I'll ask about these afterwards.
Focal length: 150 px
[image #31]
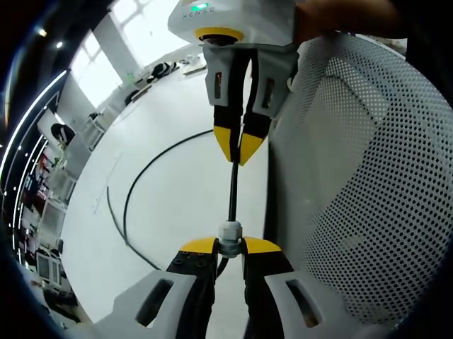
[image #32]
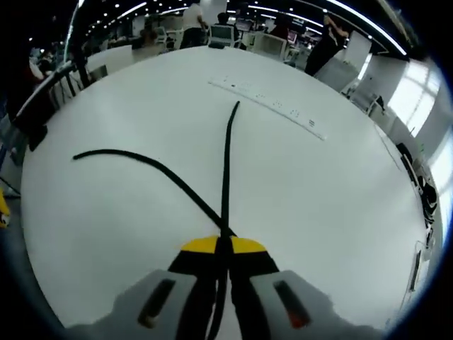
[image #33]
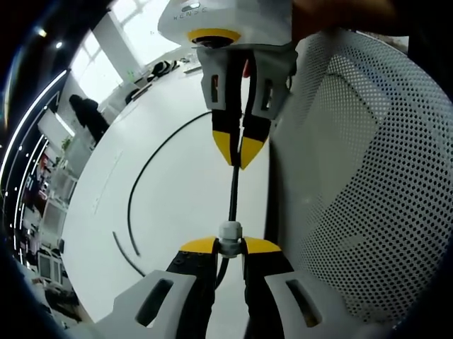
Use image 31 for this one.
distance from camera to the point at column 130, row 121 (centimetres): 68
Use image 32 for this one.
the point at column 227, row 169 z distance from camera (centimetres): 17
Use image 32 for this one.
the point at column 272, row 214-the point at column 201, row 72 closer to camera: point at column 272, row 214
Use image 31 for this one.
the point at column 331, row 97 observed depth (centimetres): 13
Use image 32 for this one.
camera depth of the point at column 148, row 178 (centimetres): 16
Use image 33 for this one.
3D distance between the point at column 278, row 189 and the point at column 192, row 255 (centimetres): 20
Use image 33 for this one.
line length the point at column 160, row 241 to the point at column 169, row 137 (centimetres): 30
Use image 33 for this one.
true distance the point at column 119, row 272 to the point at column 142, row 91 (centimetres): 132
